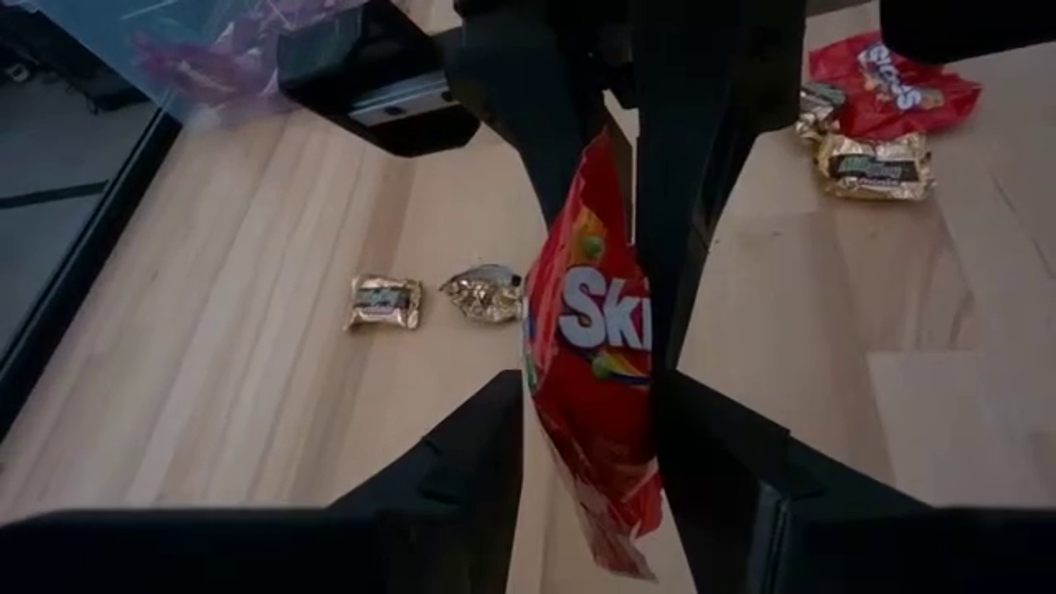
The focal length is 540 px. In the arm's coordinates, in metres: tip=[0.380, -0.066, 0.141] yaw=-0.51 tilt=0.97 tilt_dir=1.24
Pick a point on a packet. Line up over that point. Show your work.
Packet: at (589, 345)
Spot straight below the gripper: (581, 394)
Gap right in the picture ≈ 0.005 m
Gap up in the picture ≈ -0.002 m
Picture right, in the arm's axes = (cos(yaw), sin(yaw)) = (cos(-0.51), sin(-0.51)) = (0.873, -0.488)
Picture up, in the arm's axes = (-sin(yaw), cos(yaw)) = (0.488, 0.873)
Move = gap right × picture right + gap up × picture up = 0.005 × (0.873, -0.488) + (-0.002) × (0.488, 0.873) = (0.003, -0.004) m
Target = tip + move = (0.380, -0.066) + (0.003, -0.004) = (0.383, -0.070) m
Distance to move = √(0.003² + (-0.004)²) = 0.005 m
Lined up before the move (within 0.02 m)? 0.005 < 0.02, so yes
